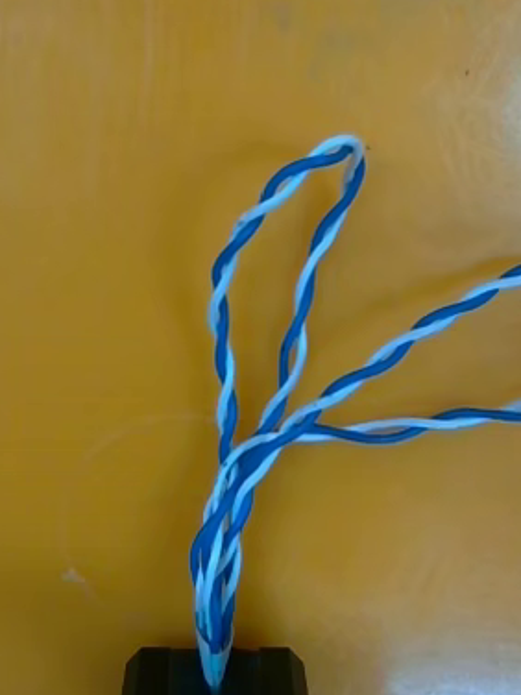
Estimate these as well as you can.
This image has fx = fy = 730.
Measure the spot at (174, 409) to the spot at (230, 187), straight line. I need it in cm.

roughly 2.9 centimetres

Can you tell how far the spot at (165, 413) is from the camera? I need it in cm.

roughly 9.5 centimetres

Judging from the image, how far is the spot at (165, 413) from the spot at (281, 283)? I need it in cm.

roughly 2.3 centimetres

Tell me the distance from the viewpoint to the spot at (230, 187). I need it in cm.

roughly 8.8 centimetres

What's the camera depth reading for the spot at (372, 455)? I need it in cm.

roughly 9.9 centimetres

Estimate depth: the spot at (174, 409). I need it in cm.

roughly 9.5 centimetres

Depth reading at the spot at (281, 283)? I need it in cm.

roughly 9.2 centimetres

